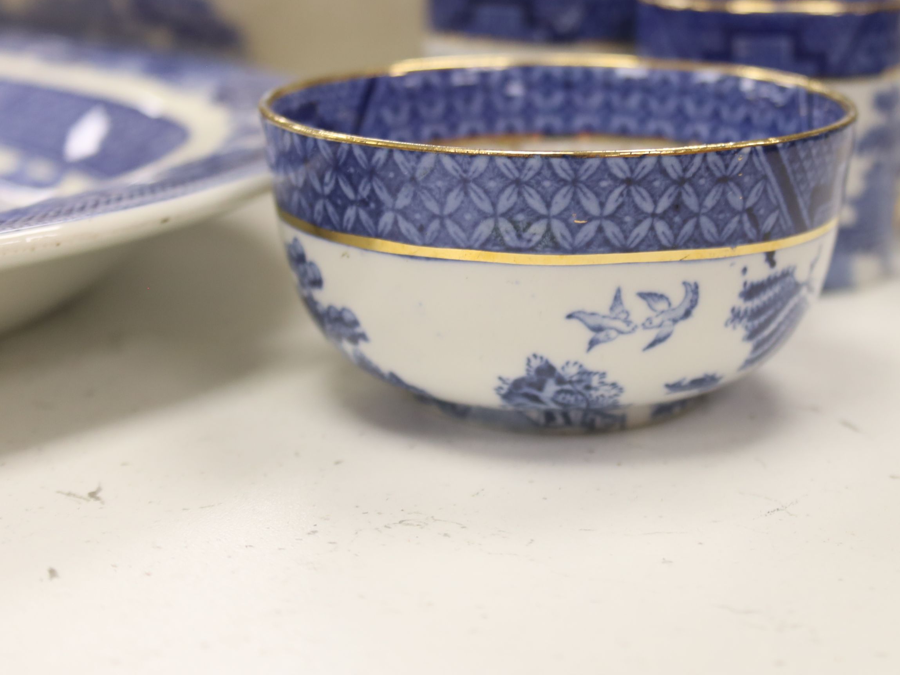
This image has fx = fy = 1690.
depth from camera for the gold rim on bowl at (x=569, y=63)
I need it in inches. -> Approximately 13.9 inches.
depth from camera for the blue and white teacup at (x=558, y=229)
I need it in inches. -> Approximately 10.7 inches.
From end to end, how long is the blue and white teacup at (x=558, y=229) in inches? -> Approximately 3.7 inches.
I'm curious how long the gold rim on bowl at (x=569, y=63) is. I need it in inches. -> Approximately 4.8 inches.
